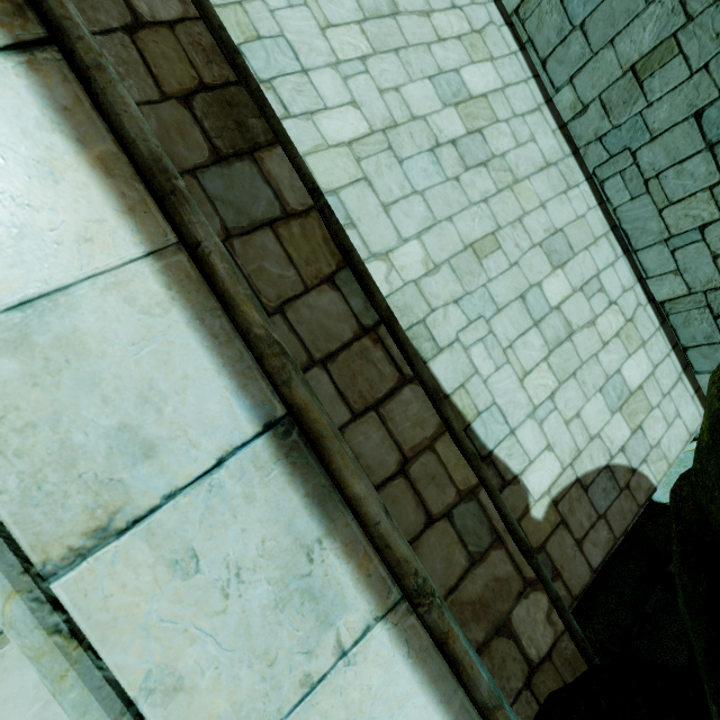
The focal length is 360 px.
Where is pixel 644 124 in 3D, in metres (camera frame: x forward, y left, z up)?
(3.57, -2.82, 2.34)

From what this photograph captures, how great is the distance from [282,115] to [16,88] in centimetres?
255

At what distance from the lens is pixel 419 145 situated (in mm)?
3400

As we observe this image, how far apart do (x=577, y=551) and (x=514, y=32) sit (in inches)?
223

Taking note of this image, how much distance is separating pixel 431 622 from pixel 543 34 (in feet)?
17.6

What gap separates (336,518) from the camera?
92cm

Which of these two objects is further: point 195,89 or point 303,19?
point 303,19

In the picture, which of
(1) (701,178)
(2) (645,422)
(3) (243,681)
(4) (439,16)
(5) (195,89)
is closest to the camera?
(3) (243,681)

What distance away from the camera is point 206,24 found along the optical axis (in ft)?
6.70

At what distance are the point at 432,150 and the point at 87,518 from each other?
3.80 metres

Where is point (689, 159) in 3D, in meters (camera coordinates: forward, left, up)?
(3.44, -3.15, 1.92)

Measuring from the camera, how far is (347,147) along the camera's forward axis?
3.10 m

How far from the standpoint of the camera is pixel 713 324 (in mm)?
3943

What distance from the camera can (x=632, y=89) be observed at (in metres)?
3.51

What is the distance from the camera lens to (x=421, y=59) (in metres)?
3.56

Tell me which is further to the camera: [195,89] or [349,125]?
[349,125]

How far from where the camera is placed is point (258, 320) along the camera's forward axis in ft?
2.89

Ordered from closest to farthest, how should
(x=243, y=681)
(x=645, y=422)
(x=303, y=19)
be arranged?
(x=243, y=681) < (x=303, y=19) < (x=645, y=422)

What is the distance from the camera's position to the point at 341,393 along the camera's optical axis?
6.68 ft

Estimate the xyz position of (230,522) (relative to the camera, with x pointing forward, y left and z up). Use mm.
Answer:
(828, 299, -374)

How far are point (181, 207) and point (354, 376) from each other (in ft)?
4.49

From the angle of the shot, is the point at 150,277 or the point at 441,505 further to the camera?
the point at 441,505

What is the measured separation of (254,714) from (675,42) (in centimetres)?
520
